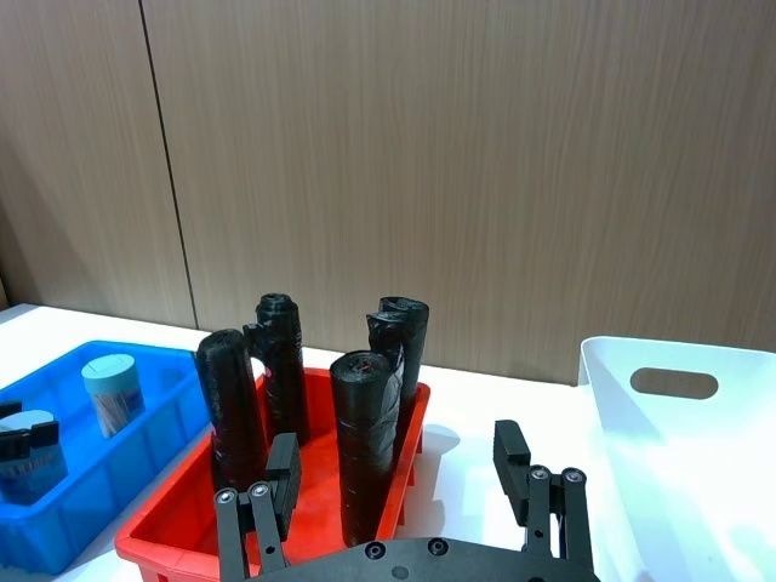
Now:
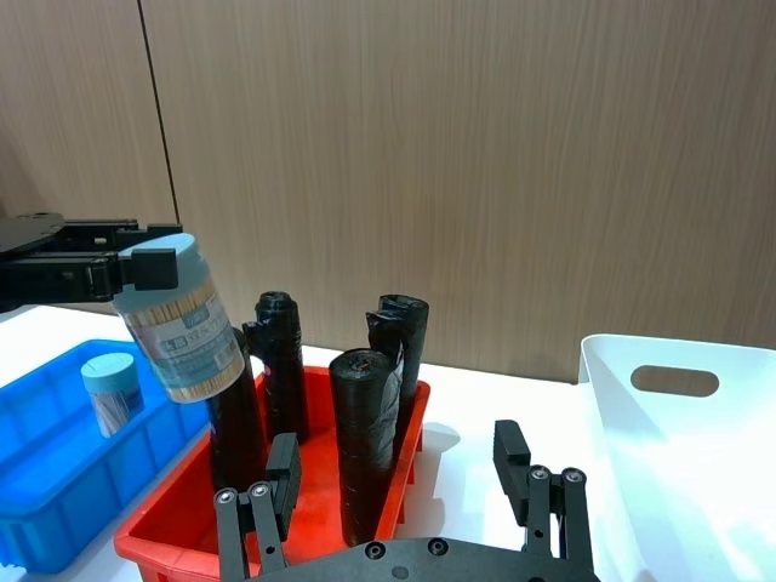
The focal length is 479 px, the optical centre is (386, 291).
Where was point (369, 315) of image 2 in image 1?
[369, 317]
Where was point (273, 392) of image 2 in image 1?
[273, 393]
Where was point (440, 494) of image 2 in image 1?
[440, 495]
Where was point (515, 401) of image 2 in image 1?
[515, 403]
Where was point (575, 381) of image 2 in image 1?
[574, 383]
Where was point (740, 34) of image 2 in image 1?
[739, 38]
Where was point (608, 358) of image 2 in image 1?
[607, 360]
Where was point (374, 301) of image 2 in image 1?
[374, 302]
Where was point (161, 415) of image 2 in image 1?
[162, 416]
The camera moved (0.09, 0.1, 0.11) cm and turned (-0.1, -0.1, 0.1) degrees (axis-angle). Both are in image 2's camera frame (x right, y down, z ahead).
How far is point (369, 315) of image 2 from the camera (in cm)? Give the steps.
Match in image 1: (369, 317)
Lens distortion: small
Without the rotation = (369, 317) rotated by (0.1, 0.1, -0.1) degrees = (370, 316)
Shift in x = 370 - 369 = 1 px, too small to triangulate
Depth by eye ≈ 42.9 cm
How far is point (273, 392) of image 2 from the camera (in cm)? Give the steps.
Match in image 1: (273, 393)
Lens distortion: small
Without the rotation = (273, 393) rotated by (0.1, 0.1, -0.1) degrees = (274, 392)
Shift in x = 274 - 273 = 1 px, too small to triangulate
Depth by eye ≈ 47.1 cm
